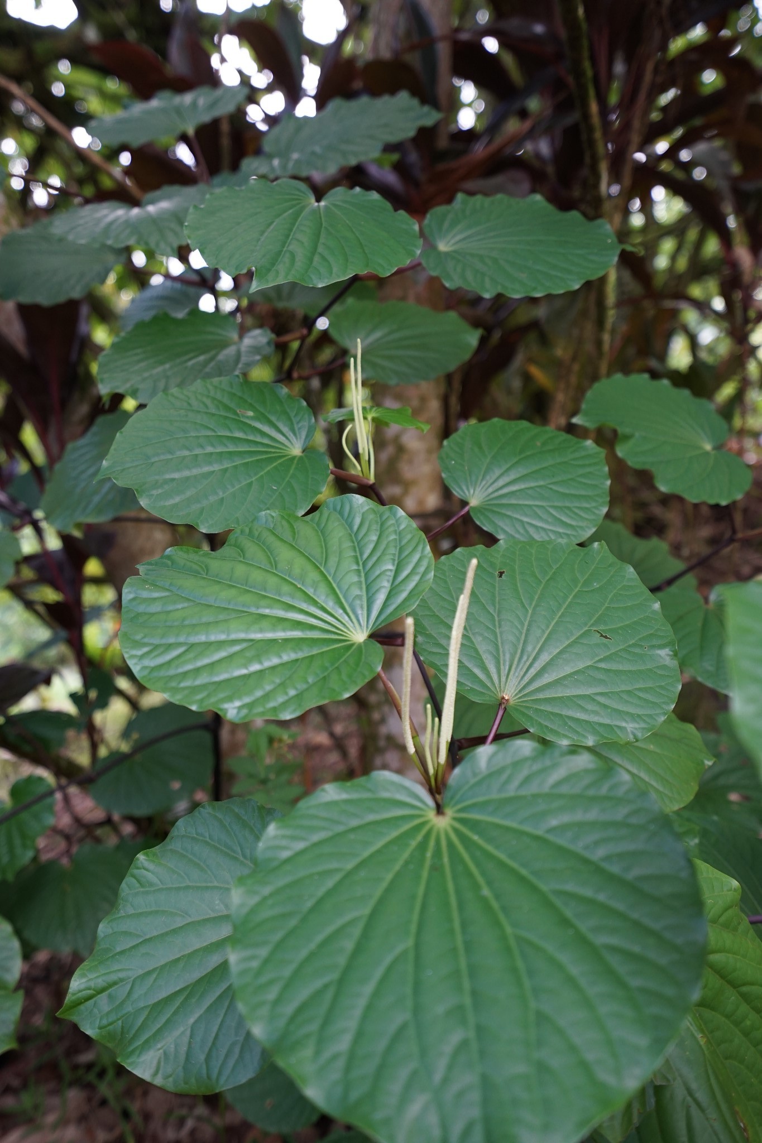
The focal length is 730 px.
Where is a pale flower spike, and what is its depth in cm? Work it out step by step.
Location: (455, 664)
Endpoints: (441, 767), (473, 559)
Span in pixels = sqrt((473 - 441)^2 + (767 - 559)^2) = 210 px
Physical span: about 11.5 cm
Distance from the camera = focal length * physical span / span in pixels = 730 * 11.5 / 210 = 40.0 cm
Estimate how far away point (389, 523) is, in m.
0.49
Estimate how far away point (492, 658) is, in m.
0.51
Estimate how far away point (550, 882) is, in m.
0.34
